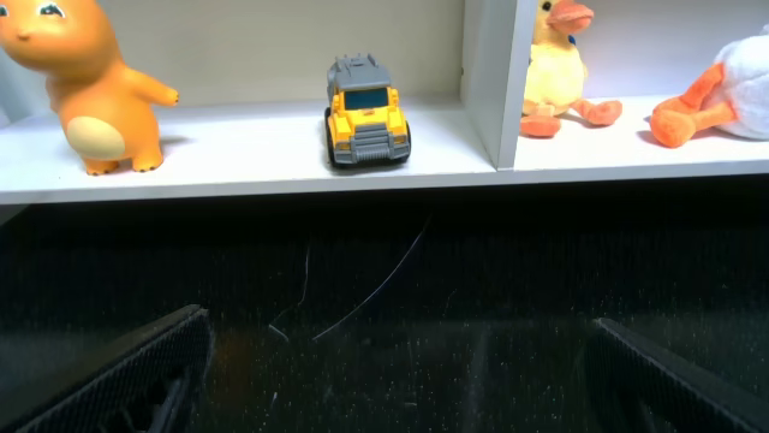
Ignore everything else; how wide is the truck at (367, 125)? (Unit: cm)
5.7 centimetres.

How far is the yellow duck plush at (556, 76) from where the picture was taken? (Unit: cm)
33.6 centimetres.

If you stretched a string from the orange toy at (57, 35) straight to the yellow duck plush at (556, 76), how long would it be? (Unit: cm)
37.8 centimetres.

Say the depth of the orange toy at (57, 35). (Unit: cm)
25.7 centimetres.

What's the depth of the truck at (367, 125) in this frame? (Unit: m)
0.281 metres.

